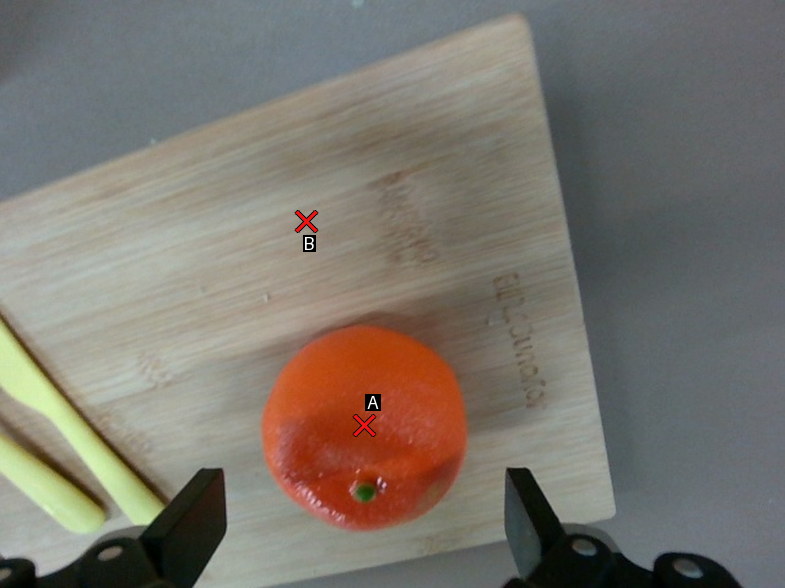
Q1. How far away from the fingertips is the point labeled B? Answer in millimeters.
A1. The distance separating the point labeled B from the fingertips is 94 millimetres.

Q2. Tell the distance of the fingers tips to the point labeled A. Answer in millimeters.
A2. Measured from the fingertips, the point labeled A is 25 millimetres away.

